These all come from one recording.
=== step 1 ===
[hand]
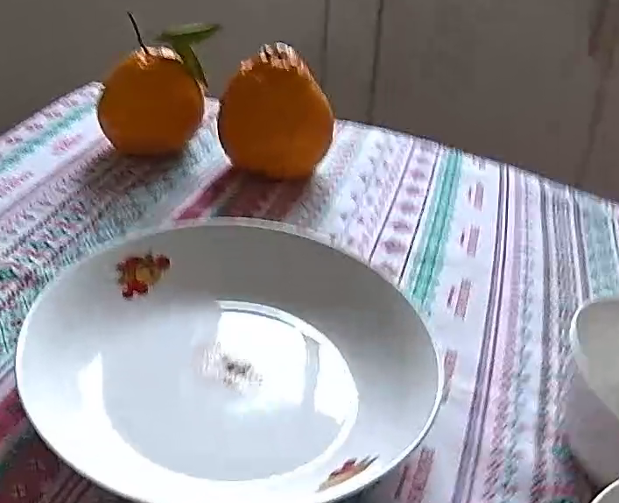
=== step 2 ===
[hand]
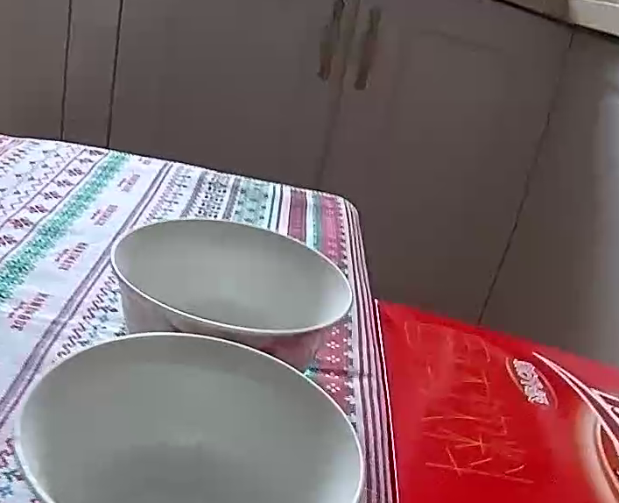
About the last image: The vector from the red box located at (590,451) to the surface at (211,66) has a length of 90.0 centimeters.
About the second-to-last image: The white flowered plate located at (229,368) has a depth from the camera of 30.2 centimeters.
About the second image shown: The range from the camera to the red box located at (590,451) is 34.8 centimeters.
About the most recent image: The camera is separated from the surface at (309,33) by 105.3 centimeters.
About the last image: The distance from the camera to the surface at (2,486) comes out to 21.2 centimeters.
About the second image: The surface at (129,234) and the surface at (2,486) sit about 13.6 centimeters from each other.
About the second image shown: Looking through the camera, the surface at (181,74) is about 107.4 centimeters away.
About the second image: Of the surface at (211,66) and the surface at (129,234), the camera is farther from the surface at (211,66).
